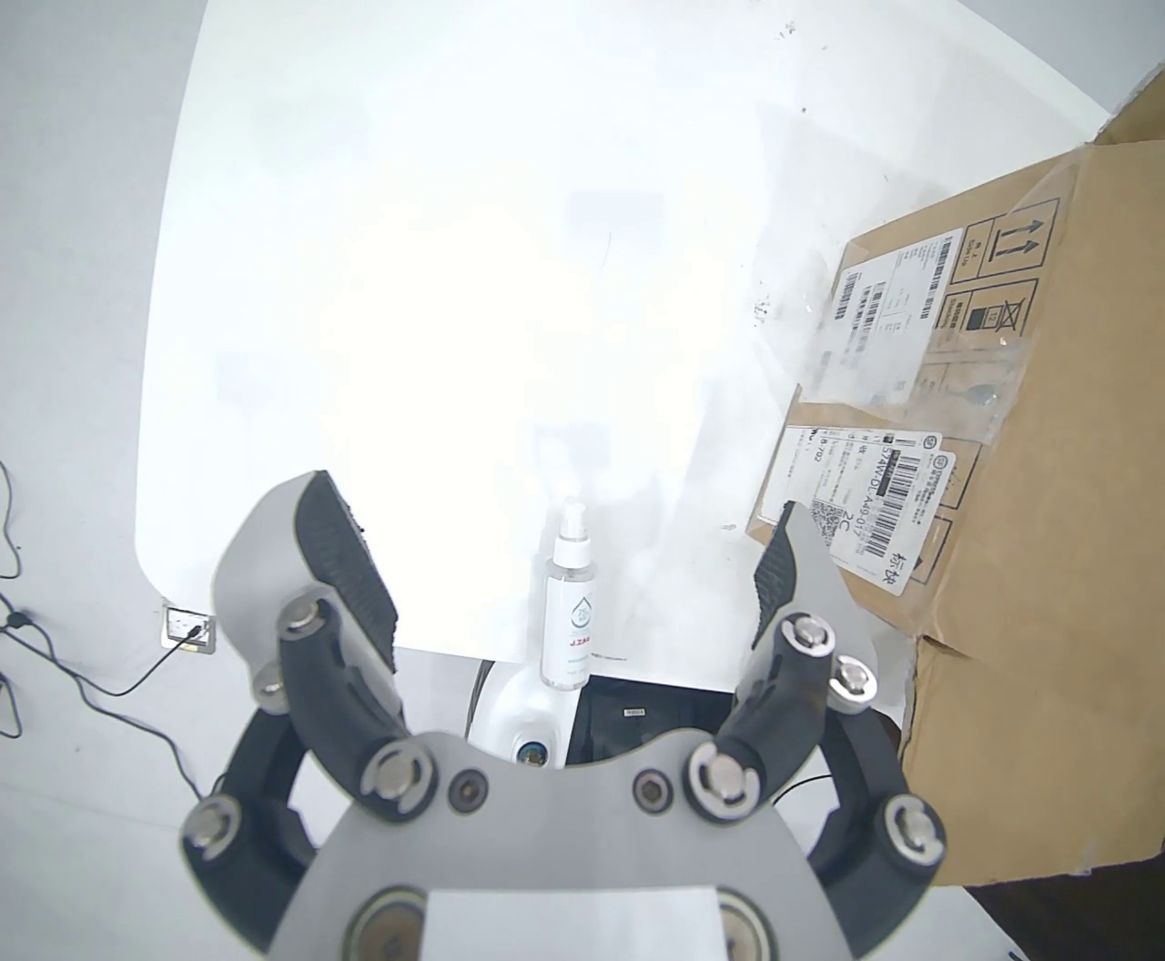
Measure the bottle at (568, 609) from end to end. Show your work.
Real size ≈ 14.2 cm
Edge pixels: (563, 690), (575, 498)
Size in the image = sqrt((575 - 563)^2 + (690 - 498)^2) = 192 px
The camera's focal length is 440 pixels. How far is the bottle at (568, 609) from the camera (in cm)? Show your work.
Distance from the camera = focal length * real size / size in the image = 440 * 14.2 / 192 = 32.5 cm
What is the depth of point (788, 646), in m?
0.078
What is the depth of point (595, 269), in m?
0.296
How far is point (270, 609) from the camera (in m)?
0.086
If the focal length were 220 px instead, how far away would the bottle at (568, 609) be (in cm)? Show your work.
Distance from the camera = focal length * real size / size in the image = 220 * 14.2 / 192 = 16.3 cm
